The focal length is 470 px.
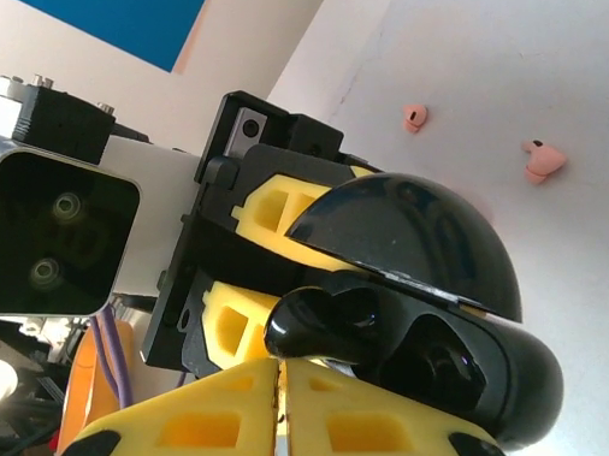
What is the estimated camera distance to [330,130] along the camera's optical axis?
0.167 m

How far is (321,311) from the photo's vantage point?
94mm

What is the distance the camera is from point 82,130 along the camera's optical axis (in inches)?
4.93

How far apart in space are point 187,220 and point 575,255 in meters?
0.196

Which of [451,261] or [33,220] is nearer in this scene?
[451,261]

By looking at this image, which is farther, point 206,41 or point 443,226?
point 206,41

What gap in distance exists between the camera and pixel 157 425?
0.065 m

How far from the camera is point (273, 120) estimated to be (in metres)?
0.161

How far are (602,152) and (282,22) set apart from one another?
1.784 ft

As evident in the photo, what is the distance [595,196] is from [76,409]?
0.866 m

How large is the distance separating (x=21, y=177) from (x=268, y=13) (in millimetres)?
642

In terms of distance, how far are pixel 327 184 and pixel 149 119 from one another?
0.664 meters

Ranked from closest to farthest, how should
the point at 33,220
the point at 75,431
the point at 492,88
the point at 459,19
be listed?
the point at 33,220, the point at 492,88, the point at 459,19, the point at 75,431

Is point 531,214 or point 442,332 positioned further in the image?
point 531,214

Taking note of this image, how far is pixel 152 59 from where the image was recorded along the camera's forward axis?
663 mm

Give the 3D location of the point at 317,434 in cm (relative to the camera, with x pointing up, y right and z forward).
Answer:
(-2.8, 0.2, 6.4)

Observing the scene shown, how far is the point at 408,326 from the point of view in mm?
84

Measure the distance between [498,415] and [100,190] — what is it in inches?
4.10

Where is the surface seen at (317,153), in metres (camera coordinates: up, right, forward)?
(0.026, 0.004, 0.167)

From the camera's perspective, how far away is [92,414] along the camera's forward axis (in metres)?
0.668

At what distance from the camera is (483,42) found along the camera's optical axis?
1.129 feet

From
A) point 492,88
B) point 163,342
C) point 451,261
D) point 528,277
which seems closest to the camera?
point 451,261

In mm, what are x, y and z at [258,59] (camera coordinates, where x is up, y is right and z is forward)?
(256, -71, 706)
